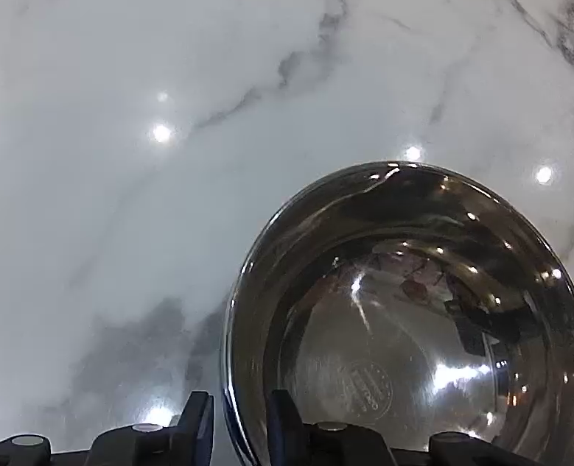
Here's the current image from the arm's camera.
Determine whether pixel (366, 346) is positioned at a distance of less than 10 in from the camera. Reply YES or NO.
YES.

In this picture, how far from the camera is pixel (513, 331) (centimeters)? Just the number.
18.2

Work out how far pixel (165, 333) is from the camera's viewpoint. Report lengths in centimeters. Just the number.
21.1

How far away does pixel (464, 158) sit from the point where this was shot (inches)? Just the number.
11.6

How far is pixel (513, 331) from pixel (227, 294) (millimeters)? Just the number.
114

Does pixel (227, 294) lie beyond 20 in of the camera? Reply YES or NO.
NO.

